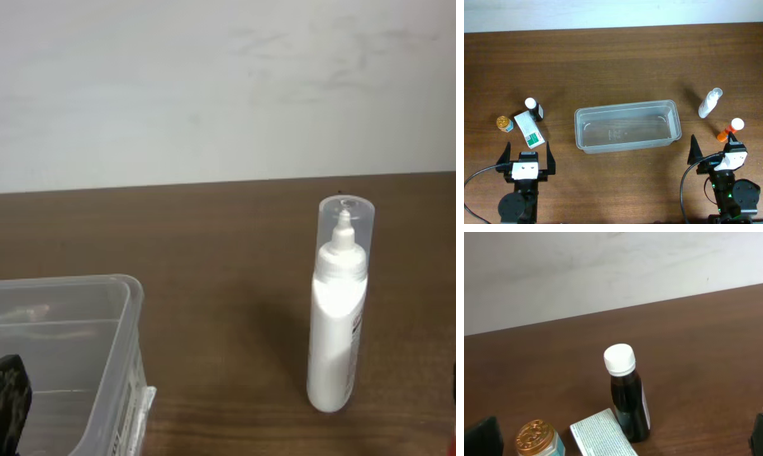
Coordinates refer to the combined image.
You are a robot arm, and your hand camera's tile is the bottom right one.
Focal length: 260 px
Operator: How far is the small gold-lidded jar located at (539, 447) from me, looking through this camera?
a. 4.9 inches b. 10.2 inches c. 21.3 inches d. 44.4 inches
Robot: b. 10.2 inches
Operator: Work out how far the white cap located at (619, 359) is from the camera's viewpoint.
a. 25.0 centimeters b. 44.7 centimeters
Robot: a. 25.0 centimeters
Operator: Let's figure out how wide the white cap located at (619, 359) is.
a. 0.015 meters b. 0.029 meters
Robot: b. 0.029 meters
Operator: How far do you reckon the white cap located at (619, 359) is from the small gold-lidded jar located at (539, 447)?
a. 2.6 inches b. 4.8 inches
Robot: b. 4.8 inches
